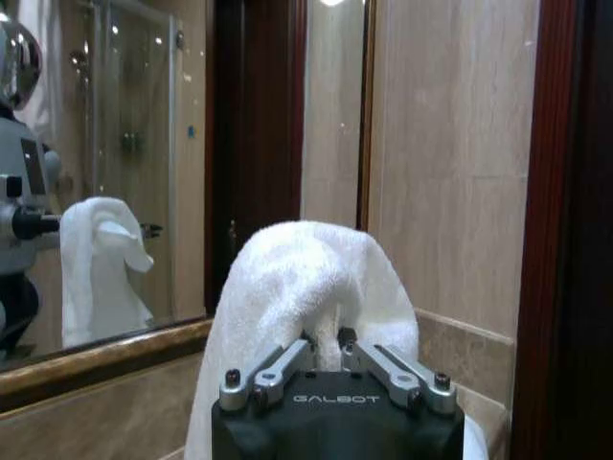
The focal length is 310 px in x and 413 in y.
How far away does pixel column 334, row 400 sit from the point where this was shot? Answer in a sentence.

The camera sees pixel column 334, row 400 at a depth of 12.6 centimeters.

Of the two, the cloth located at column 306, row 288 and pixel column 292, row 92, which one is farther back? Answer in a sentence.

Given the cloth located at column 306, row 288 and pixel column 292, row 92, the farther one from the lens is pixel column 292, row 92.

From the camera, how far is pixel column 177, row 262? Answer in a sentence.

The camera sees pixel column 177, row 262 at a depth of 193.6 centimeters.

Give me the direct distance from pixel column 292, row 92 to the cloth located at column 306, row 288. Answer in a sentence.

Pixel column 292, row 92 and the cloth located at column 306, row 288 are 112.0 centimeters apart.

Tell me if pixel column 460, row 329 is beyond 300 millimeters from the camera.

Yes

